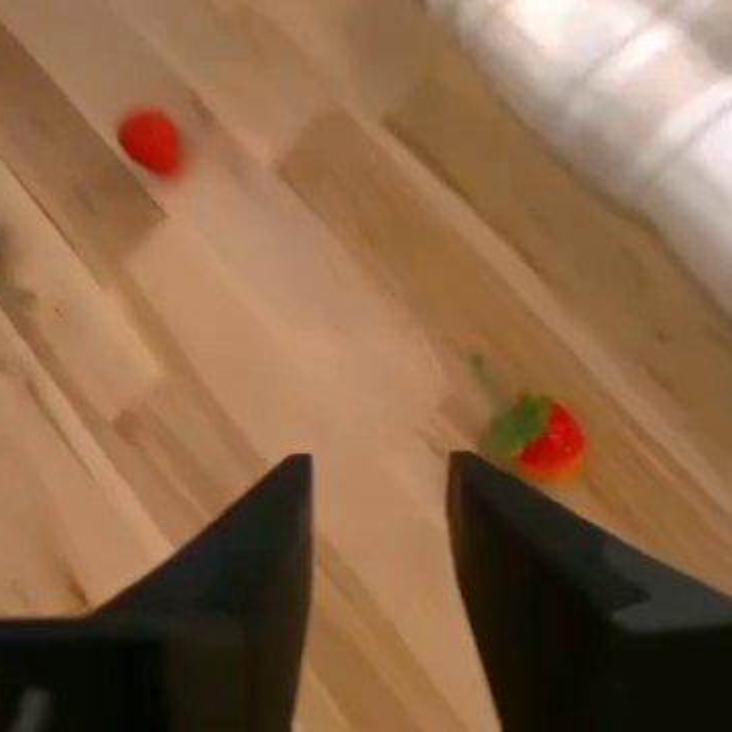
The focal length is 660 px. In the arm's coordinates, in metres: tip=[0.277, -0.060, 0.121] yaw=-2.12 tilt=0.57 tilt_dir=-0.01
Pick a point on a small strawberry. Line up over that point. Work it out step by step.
Small strawberry: pixel (531, 434)
Spot straight below the gripper: (476, 466)
Gap right in the image ≈ 0.019 m
Gap up in the image ≈ 0.011 m
Image right, in the arm's axes = (cos(yaw), sin(yaw)) = (cos(-2.12), sin(-2.12)) = (-0.522, -0.853)
Image up, in the arm's axes = (-sin(yaw), cos(yaw)) = (0.853, -0.522)
Move = gap right × image right + gap up × image up = 0.019 × (-0.522, -0.853) + 0.011 × (0.853, -0.522) = (-0.001, -0.022) m
Goal = tip + move = (0.277, -0.060) + (-0.001, -0.022) = (0.276, -0.082) m
Distance to move = √((-0.001)² + (-0.022)²) = 0.022 m
Lined up already (within 0.02 m)? 0.022 ≥ 0.02, so no
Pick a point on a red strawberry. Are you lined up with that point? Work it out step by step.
Red strawberry: pixel (147, 131)
Spot straight below the gripper: (476, 466)
Gap right in the image ≈ -0.127 m
Gap up in the image ≈ 0.135 m
Image right, in the arm's axes = (cos(yaw), sin(yaw)) = (cos(-2.12), sin(-2.12)) = (-0.522, -0.853)
Image up, in the arm's axes = (-sin(yaw), cos(yaw)) = (0.853, -0.522)
Move = gap right × image right + gap up × image up = -0.127 × (-0.522, -0.853) + 0.135 × (0.853, -0.522) = (0.181, 0.038) m
Goal = tip + move = (0.277, -0.060) + (0.181, 0.038) = (0.458, -0.022) m
Distance to move = √(0.181² + 0.038²) = 0.185 m
Lined up (within 0.02 m)? 0.185 ≥ 0.02, so no
